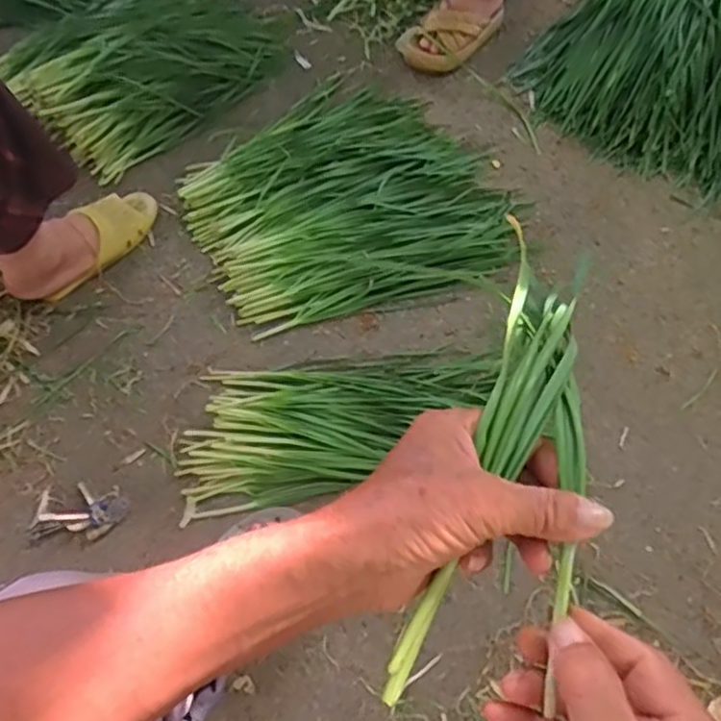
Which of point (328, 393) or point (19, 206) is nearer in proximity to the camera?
point (19, 206)

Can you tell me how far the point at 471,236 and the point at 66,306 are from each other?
629 millimetres

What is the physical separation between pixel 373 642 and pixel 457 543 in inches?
22.04

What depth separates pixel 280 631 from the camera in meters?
0.313

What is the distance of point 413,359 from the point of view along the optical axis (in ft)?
3.263

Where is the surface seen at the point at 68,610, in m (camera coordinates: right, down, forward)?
(-0.131, 0.113, 0.305)

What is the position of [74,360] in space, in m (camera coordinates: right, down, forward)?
(-0.412, -0.001, 0.977)

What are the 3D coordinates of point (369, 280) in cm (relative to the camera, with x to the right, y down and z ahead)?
(1.4, -12.2, 102.9)

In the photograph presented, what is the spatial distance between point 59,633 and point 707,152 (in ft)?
3.984

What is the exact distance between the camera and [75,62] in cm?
111.7

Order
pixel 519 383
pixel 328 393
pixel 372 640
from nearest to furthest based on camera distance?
pixel 519 383 < pixel 372 640 < pixel 328 393

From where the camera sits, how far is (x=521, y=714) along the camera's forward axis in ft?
1.054

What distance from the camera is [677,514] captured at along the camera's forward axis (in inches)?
34.99

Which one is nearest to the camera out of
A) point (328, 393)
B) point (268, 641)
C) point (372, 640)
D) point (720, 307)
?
point (268, 641)

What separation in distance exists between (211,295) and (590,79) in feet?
2.524

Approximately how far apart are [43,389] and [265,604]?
763 millimetres

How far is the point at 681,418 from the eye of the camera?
37.67 inches

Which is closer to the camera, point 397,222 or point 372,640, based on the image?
point 372,640

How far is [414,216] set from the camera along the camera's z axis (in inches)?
42.64

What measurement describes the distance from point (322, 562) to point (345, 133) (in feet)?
3.250

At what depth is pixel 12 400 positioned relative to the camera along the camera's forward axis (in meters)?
0.944

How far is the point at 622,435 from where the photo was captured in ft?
3.084

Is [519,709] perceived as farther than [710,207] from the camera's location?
No
